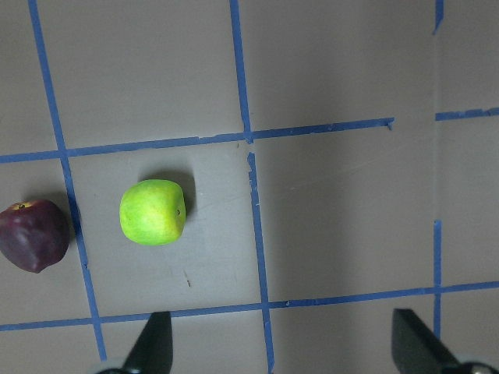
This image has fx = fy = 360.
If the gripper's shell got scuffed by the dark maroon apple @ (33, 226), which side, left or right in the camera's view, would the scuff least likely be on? right
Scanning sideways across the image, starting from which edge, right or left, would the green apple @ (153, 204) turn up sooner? left
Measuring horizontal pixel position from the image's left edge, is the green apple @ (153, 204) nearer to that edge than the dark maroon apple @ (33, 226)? no
